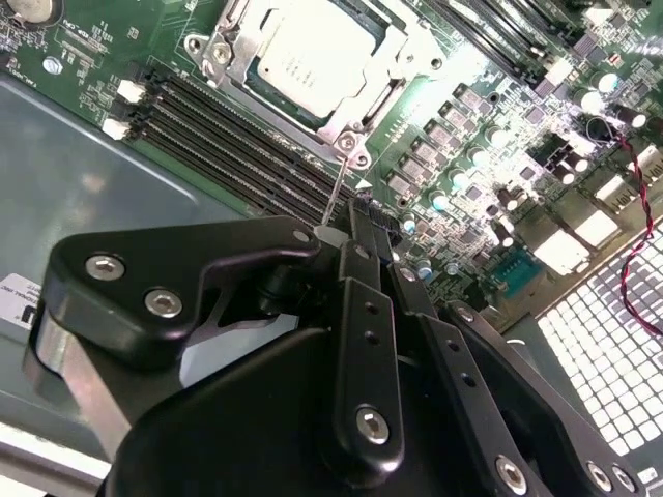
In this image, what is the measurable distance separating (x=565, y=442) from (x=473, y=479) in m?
0.033

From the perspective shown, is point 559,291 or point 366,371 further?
point 559,291

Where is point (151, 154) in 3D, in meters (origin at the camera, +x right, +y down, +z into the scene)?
(-0.091, -0.047, 0.210)

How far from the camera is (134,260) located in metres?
0.078

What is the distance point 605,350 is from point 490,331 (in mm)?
92

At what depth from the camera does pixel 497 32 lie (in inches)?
6.90

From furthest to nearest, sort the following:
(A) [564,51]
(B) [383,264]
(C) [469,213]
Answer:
1. (C) [469,213]
2. (A) [564,51]
3. (B) [383,264]

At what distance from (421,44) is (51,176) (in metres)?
0.189

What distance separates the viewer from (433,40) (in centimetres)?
17.9

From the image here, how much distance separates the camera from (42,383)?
7.8 cm

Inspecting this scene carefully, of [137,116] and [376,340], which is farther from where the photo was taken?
[137,116]

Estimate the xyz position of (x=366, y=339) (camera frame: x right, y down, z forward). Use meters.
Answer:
(0.008, 0.020, 0.086)

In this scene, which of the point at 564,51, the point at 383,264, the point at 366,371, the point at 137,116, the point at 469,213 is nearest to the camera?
the point at 366,371

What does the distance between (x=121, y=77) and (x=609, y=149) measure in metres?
0.238

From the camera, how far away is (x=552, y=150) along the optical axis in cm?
19.5

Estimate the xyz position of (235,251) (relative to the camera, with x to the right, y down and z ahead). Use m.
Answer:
(-0.022, 0.001, 0.096)

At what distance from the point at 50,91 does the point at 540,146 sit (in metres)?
0.241

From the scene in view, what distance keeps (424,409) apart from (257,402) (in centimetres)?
3.5

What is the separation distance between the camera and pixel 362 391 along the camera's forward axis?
0.070 m

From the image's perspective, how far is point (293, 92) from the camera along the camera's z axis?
186 mm

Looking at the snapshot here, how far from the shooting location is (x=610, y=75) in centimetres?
17.7

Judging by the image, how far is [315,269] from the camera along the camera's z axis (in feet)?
0.376

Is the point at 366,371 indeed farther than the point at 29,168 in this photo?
No
